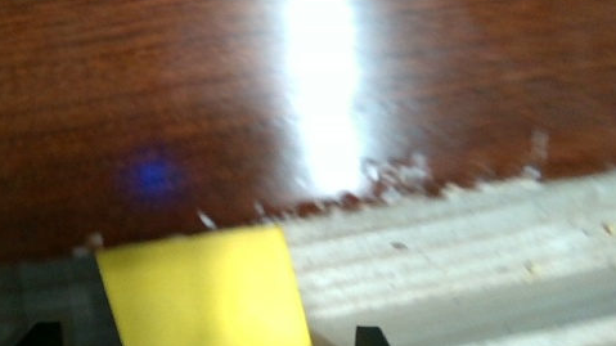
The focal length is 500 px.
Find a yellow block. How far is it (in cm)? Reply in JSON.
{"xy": [207, 306], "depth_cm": 14.5}
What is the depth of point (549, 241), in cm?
20.1
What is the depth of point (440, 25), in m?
0.10
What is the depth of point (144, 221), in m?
0.09
